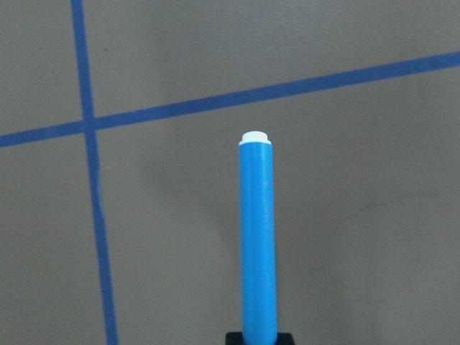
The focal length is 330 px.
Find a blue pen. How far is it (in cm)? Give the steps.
Position in the image: (256, 156)
Opposite edges: (240, 238), (274, 237)
Span in the image = √((274 - 240)² + (238 - 237)²) = 34 px
Physical span ≈ 1.3 cm
Depth = focal length · physical span / span in the image = 330 · 1.3 / 34 = 12.6 cm
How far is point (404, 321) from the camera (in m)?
0.237
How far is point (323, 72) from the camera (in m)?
0.242
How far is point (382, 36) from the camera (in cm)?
23.6
